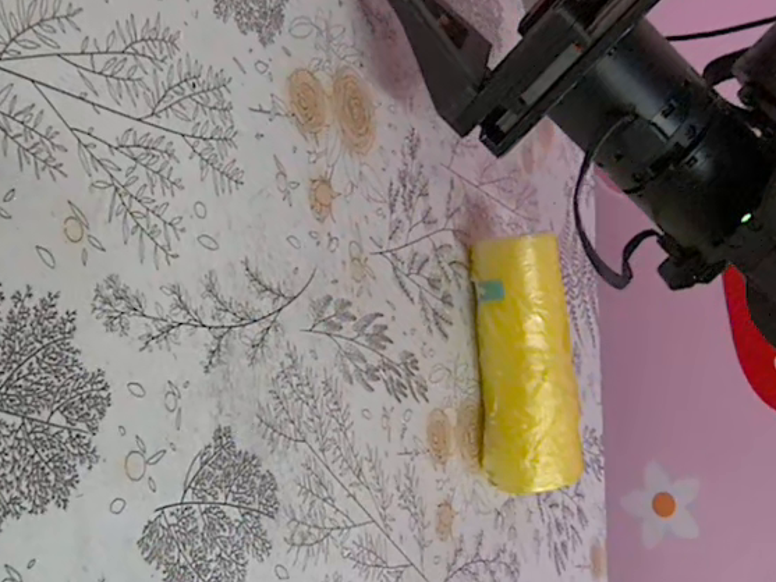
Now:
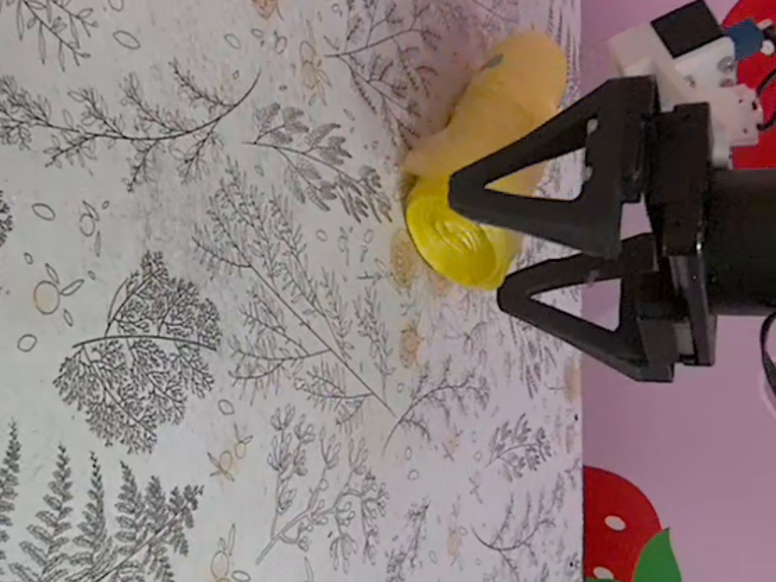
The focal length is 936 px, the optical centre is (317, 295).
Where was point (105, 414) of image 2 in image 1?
[178, 574]
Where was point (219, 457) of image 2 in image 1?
out of view
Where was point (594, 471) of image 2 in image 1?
out of view
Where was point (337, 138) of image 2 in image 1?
[381, 326]
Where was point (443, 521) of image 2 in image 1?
out of view
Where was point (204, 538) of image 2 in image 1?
out of view
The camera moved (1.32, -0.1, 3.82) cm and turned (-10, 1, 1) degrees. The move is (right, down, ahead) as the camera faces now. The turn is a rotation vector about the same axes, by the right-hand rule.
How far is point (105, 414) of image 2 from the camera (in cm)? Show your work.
Match in image 1: (178, 574)
Lens distortion: small, but non-square pixels can throw off triangulation
Depth ≈ 28.0 cm
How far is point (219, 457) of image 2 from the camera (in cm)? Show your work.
Match in image 1: out of view, so can't triangulate
Depth ≈ 32.5 cm
